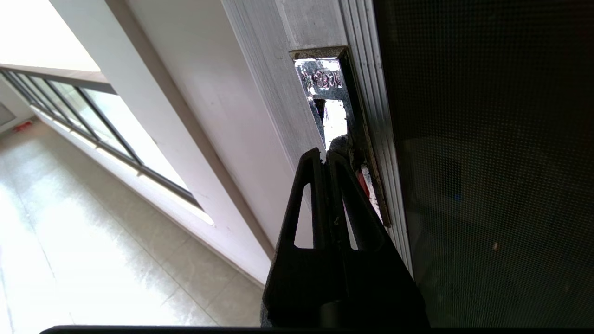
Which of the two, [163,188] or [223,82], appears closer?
[223,82]

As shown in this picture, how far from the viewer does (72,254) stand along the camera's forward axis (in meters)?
2.617

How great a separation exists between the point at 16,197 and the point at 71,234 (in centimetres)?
198.8

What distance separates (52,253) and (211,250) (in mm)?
1768

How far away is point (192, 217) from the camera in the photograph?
1.771m

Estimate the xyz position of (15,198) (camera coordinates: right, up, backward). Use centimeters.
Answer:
(-377.5, -39.1, -399.4)

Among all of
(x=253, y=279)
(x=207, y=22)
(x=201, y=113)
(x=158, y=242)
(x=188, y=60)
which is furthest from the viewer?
(x=158, y=242)

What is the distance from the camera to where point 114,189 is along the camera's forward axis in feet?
10.539

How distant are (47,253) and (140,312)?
157.9 cm

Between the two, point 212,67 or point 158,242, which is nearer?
point 212,67

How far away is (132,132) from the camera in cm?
172.9

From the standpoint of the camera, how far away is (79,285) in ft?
7.567

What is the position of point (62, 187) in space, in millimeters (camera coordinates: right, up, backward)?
(-2912, -232, -3698)

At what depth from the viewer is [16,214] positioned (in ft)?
11.872

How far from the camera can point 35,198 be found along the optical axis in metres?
3.766

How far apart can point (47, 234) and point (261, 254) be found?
117.42 inches

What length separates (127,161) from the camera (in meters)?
2.364

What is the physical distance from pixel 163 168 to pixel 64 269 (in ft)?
5.244

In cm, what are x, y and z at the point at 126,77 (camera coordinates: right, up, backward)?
(-51.7, 27.5, -90.3)

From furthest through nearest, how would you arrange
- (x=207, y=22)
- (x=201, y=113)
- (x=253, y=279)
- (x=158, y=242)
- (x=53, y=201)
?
(x=53, y=201), (x=158, y=242), (x=253, y=279), (x=201, y=113), (x=207, y=22)

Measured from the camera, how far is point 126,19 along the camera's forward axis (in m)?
0.696

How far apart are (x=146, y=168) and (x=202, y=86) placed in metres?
1.692

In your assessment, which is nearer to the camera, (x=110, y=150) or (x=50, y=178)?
(x=110, y=150)
